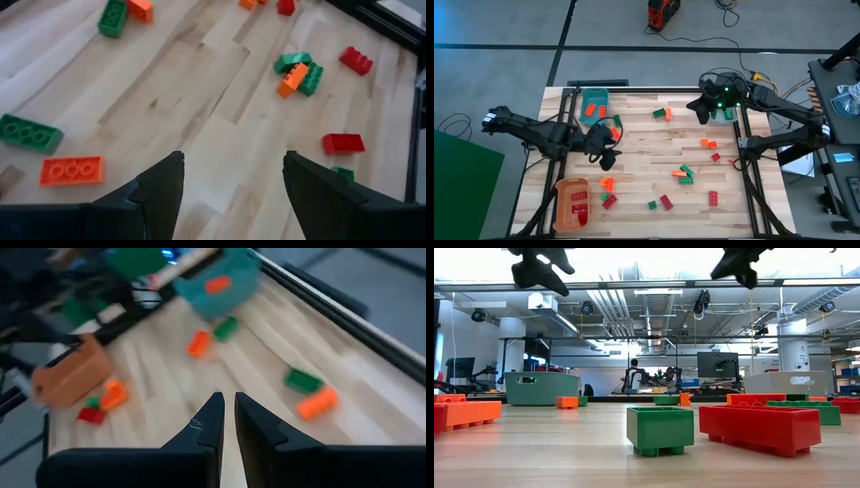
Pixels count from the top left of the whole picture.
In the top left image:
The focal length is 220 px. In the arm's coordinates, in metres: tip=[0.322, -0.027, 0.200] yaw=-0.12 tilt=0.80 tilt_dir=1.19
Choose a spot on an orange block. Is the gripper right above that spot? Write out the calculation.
Orange block: pixel (71, 169)
Going straight down, the gripper lands at: (184, 197)
Offset right in the image ≈ -0.139 m
Offset up in the image ≈ 0.027 m
Image right, in the arm's axes = (cos(yaw), sin(yaw)) = (cos(-0.12), sin(-0.12)) = (0.993, -0.120)
Image up, in the arm's axes = (-sin(yaw), cos(yaw)) = (0.120, 0.993)
Move = offset right * image right + offset up * image up = -0.139 * (0.993, -0.120) + 0.027 * (0.120, 0.993) = (-0.135, 0.043) m
Goal = tip + move = (0.322, -0.027) + (-0.135, 0.043) = (0.187, 0.016) m
Length of the move = sqrt((-0.135)^2 + 0.043^2) = 0.142 m
Lined up (within 0.02 m)? 0.142 >= 0.02, so no
